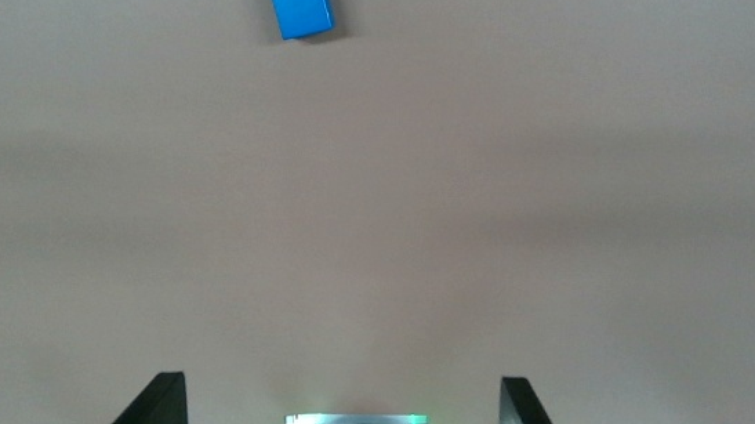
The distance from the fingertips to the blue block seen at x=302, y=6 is 0.428 m.
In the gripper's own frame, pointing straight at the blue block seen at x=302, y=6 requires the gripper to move up.
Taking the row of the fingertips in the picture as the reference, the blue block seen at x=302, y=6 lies above it.
